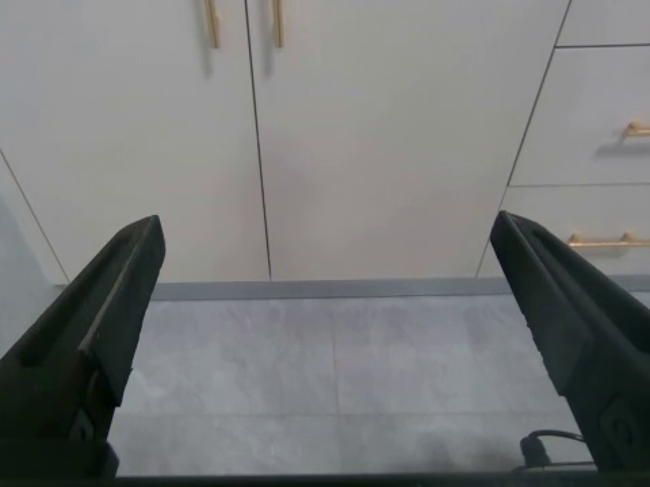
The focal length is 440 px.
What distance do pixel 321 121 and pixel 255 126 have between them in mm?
103

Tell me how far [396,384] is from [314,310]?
235mm

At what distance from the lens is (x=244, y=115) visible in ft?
2.176

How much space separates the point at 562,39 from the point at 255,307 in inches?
28.86

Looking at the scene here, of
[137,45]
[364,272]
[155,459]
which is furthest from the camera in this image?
[364,272]

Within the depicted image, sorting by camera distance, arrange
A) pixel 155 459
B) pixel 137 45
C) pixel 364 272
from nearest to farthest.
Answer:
pixel 137 45, pixel 155 459, pixel 364 272

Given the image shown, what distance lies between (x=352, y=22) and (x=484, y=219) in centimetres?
44.0

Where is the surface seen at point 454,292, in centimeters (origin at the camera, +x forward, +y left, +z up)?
(102.1, -29.5, -11.2)

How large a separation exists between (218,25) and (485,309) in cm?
78.2

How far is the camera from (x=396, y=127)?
69.9 cm

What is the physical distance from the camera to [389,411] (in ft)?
2.681

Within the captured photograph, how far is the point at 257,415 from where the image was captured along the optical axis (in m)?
0.799

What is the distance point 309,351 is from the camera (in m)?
0.904

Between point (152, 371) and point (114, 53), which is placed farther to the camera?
point (152, 371)

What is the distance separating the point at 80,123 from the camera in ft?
2.115

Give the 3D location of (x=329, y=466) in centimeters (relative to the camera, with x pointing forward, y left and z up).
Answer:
(74.2, -0.8, -38.0)

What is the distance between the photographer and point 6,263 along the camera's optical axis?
712mm

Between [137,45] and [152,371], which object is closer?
[137,45]

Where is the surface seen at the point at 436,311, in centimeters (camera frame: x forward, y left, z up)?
(98.1, -24.5, -15.0)

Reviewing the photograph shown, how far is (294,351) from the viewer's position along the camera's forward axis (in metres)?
0.903

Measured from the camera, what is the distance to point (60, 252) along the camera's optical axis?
80.7 cm

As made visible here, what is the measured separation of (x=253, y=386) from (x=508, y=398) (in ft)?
1.590

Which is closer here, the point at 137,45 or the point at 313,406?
the point at 137,45
